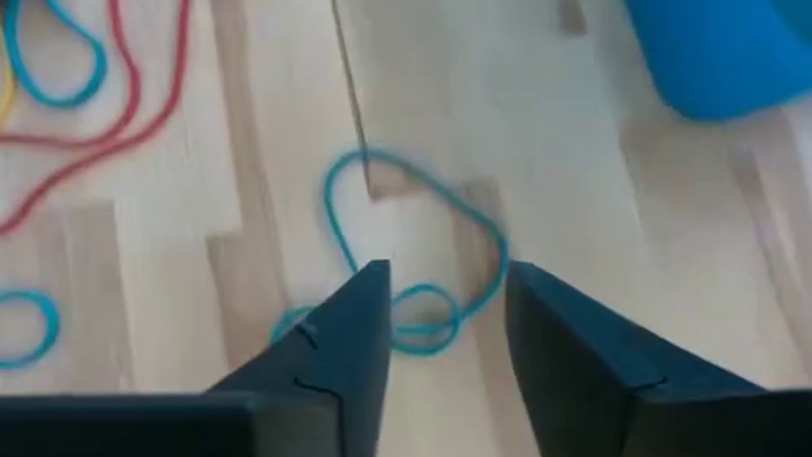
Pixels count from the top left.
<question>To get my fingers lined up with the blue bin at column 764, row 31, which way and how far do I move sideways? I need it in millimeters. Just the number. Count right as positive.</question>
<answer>75</answer>
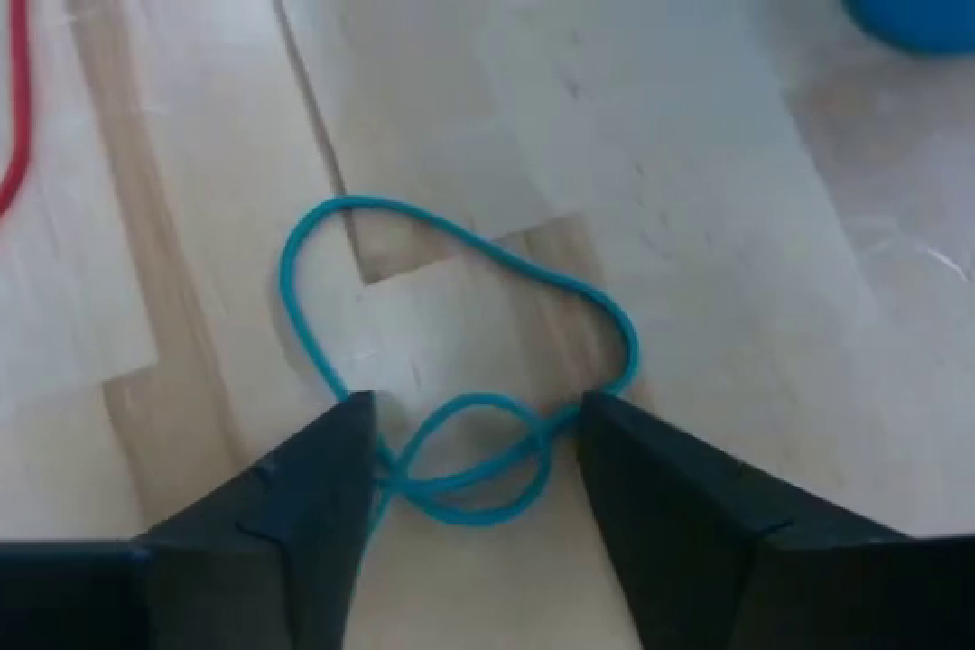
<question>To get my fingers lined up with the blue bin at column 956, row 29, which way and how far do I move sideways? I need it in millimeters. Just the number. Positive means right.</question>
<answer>74</answer>
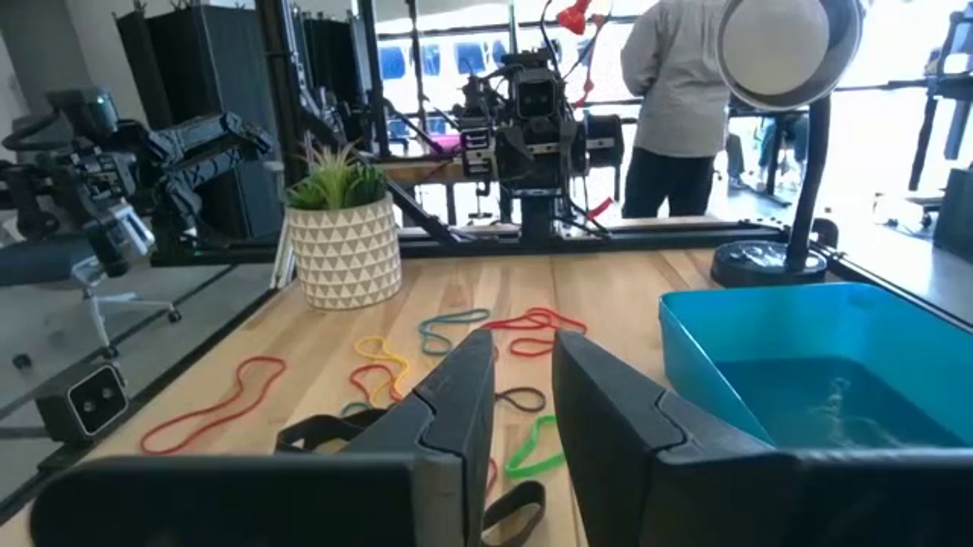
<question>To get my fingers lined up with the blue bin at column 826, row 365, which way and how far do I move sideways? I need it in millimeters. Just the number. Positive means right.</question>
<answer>285</answer>
